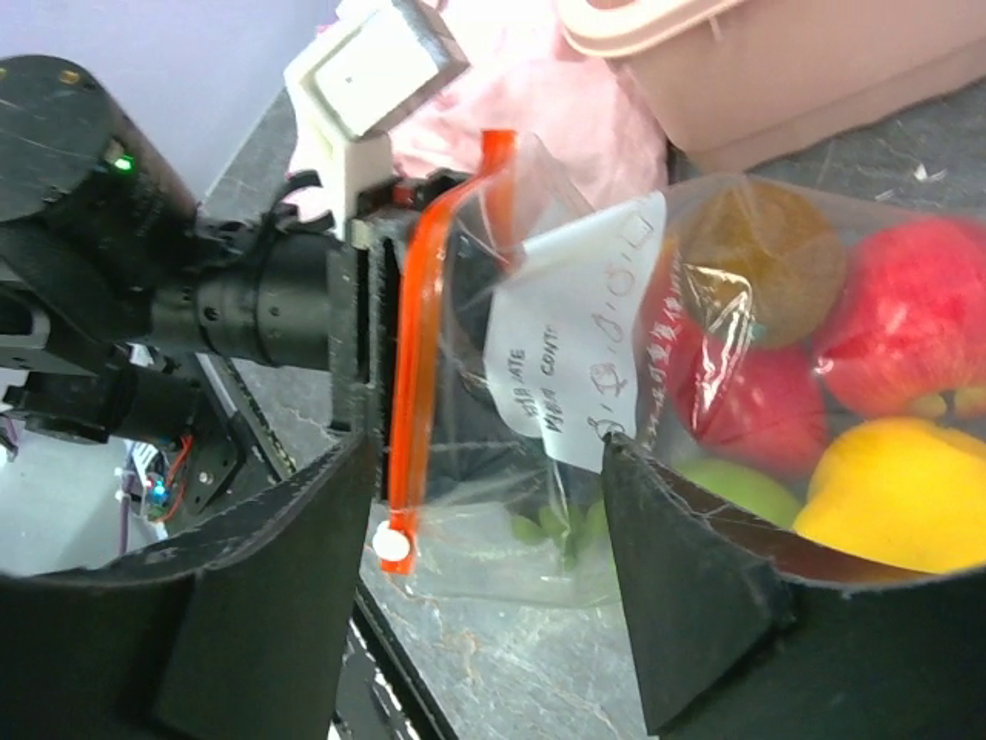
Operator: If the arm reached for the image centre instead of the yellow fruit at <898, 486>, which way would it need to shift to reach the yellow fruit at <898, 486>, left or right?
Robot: right
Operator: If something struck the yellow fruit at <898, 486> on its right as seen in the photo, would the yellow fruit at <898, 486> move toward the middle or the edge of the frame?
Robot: the middle
